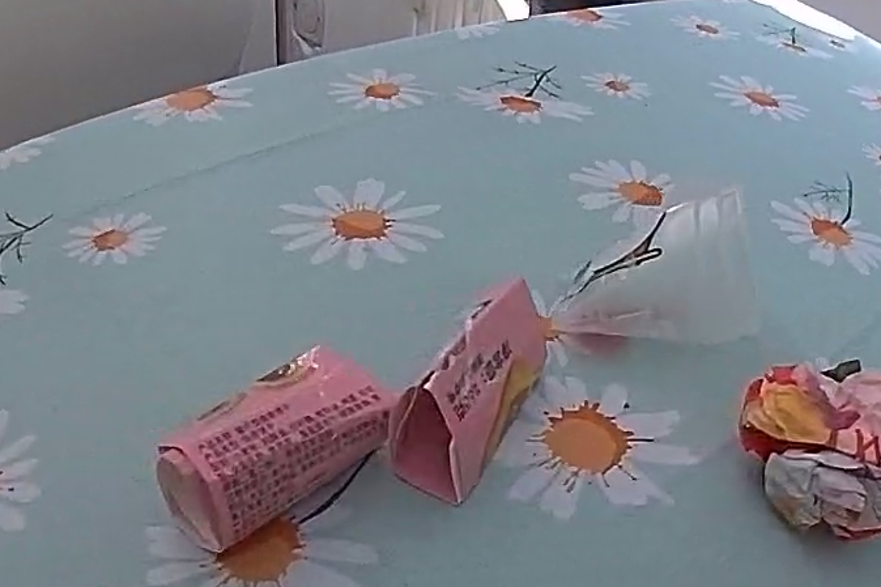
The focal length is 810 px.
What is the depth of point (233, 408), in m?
0.208
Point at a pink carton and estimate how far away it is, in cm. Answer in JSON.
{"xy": [471, 408], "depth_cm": 22.0}
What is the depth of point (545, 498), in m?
0.232
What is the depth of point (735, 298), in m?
0.250
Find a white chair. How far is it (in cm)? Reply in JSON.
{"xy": [66, 3], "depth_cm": 64.0}
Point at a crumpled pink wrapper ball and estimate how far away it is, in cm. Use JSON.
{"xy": [839, 450], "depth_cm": 20.4}
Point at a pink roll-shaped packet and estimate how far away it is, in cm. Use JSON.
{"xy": [275, 447], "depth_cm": 20.0}
